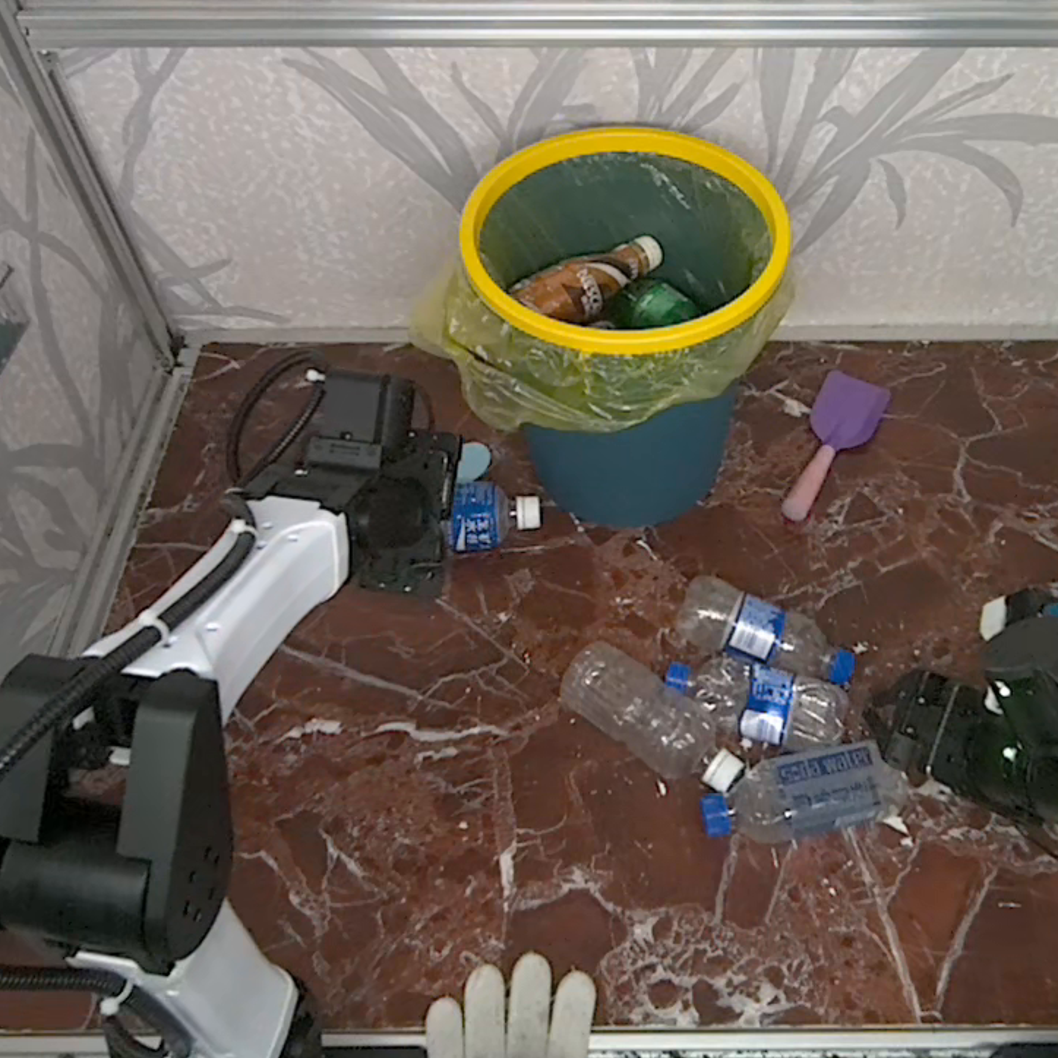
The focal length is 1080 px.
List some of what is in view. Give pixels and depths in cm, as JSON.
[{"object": "brown tea bottle", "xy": [567, 293], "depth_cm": 97.8}, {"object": "green soda bottle", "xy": [635, 306], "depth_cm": 102.4}, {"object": "clear ribbed bottle white cap", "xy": [672, 729], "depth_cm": 87.7}, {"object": "aluminium frame crossbar", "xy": [53, 27], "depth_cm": 96.0}, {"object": "yellow plastic bin liner", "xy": [536, 389], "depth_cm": 88.1}, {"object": "teal bin with yellow rim", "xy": [668, 476], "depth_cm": 111.3}]
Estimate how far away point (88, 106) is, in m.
1.046
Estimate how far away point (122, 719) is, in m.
0.498
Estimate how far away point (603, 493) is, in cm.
109.9
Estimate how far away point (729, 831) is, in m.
0.854
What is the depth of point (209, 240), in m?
1.180
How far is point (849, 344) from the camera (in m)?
1.237
